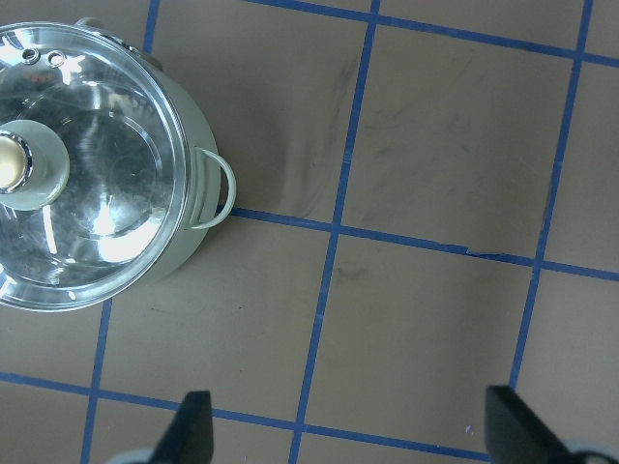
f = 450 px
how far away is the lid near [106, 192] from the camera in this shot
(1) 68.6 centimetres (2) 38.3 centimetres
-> 2
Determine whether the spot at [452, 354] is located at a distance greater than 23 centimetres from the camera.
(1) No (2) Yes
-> 2
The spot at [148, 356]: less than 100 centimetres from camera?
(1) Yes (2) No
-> 1
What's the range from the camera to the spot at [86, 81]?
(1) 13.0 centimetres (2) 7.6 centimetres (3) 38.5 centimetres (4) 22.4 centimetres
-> 3
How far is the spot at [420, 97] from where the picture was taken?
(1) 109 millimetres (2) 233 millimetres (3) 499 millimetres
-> 3
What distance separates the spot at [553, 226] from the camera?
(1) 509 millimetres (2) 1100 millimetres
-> 1
